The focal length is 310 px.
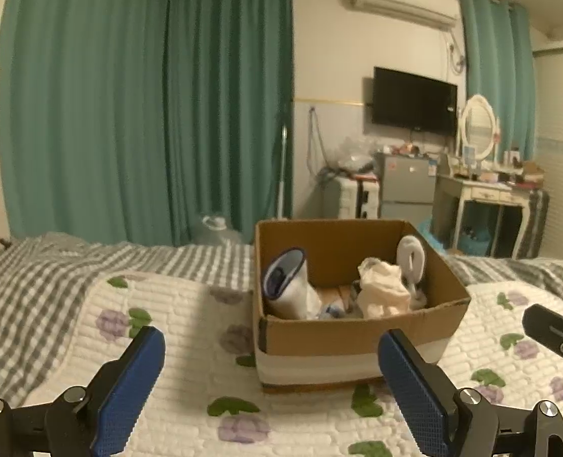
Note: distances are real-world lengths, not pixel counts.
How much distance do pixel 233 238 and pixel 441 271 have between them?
1.238 meters

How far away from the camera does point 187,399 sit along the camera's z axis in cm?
23.0

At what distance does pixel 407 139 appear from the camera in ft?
6.403

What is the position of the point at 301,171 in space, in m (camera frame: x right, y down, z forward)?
(0.132, -0.373, 2.003)

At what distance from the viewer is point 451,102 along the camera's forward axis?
184.7 centimetres

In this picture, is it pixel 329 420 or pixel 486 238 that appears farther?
pixel 486 238

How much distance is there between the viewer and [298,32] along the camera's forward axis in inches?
69.82

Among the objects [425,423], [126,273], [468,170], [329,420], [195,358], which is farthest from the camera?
[468,170]

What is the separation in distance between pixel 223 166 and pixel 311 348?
72.63 inches

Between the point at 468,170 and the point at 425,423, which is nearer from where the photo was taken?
the point at 425,423

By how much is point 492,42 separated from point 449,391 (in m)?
2.704

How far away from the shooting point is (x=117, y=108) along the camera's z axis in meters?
1.162

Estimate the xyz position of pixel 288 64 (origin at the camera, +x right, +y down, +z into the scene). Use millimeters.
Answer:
(54, -1076, 1839)

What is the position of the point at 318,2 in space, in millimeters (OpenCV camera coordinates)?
(270, -1559, 1712)

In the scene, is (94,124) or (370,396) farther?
(94,124)

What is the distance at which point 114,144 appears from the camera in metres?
1.168

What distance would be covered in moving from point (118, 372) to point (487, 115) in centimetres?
257.2

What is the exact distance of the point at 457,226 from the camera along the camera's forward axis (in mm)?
1780

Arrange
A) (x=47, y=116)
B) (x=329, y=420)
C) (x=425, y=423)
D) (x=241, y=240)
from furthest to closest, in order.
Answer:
(x=241, y=240), (x=47, y=116), (x=329, y=420), (x=425, y=423)

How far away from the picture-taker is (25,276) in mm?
249

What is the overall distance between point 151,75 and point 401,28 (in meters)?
1.700

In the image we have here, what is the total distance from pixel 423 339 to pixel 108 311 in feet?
0.999

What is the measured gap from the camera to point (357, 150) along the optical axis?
1.750 metres
